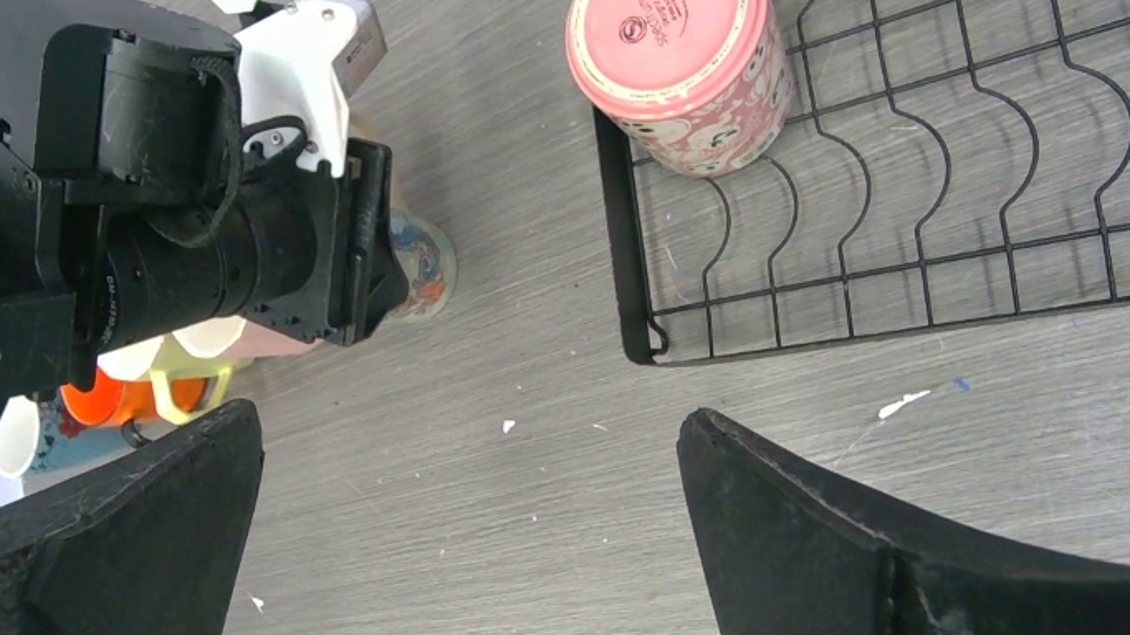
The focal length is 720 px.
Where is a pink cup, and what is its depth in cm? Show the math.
Position in the image: (674, 40)
Edges: (578, 83), (775, 24)
Span in pixels = √((775 - 578)² + (83 - 24)²) = 206 px
Real span ≈ 8.2 cm
Distance = focal length × real span / span in pixels = 720 × 8.2 / 206 = 28.7 cm
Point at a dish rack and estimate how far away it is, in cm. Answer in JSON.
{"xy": [967, 192], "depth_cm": 36.0}
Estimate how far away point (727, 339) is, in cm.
41.5
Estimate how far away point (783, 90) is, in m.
0.355
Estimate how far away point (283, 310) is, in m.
0.345
